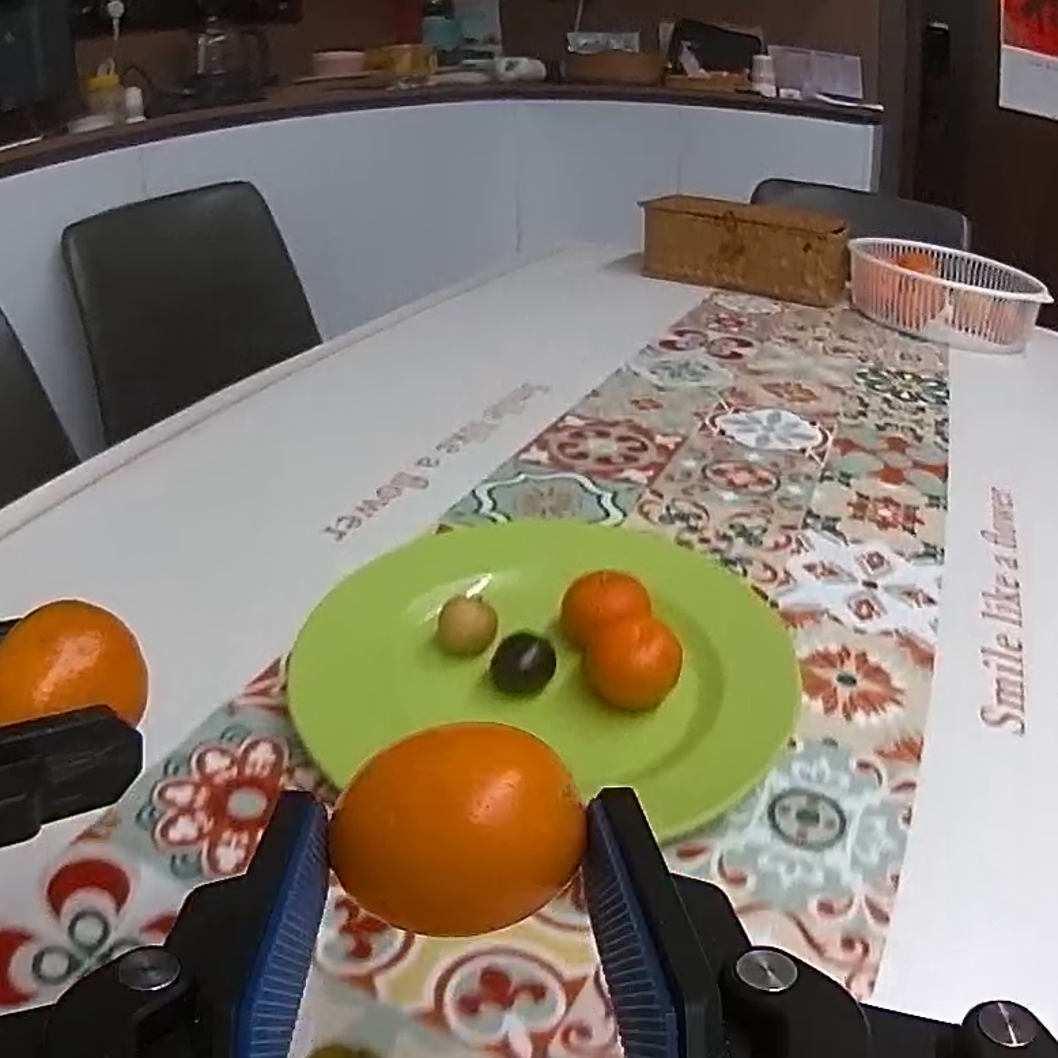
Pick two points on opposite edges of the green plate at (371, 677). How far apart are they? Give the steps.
True span ≈ 22.3 cm
Edge pixels: (304, 625), (798, 709)
Span in pixels = √((798 − 304)² + (709 − 625)²) = 501 px
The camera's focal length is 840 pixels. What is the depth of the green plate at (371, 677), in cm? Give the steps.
Depth = focal length × true span / span in pixels = 840 × 22.3 / 501 = 37.4 cm
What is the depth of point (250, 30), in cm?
154.3
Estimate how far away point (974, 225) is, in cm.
182.4
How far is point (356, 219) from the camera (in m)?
1.518
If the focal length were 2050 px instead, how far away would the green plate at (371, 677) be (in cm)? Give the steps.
Depth = focal length × true span / span in pixels = 2050 × 22.3 / 501 = 91.2 cm
